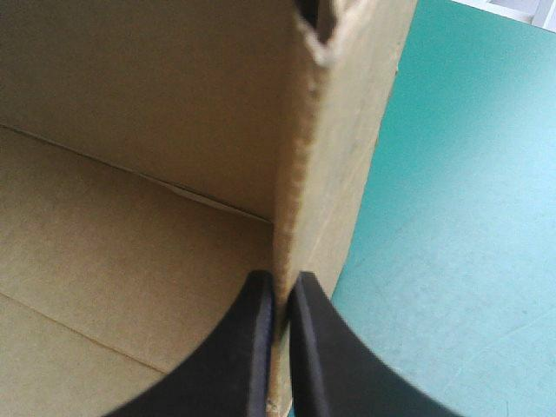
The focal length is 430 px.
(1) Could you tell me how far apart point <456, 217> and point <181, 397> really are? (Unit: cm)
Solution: approx 25.4 cm
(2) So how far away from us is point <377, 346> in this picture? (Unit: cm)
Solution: Roughly 22.8 cm from the viewpoint.
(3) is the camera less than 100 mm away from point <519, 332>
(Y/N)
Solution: N
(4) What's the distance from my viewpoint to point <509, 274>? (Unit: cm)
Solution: The depth is 25.4 cm.
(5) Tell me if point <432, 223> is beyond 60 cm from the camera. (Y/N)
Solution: N
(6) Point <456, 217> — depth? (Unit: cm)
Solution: That's 28.1 cm.
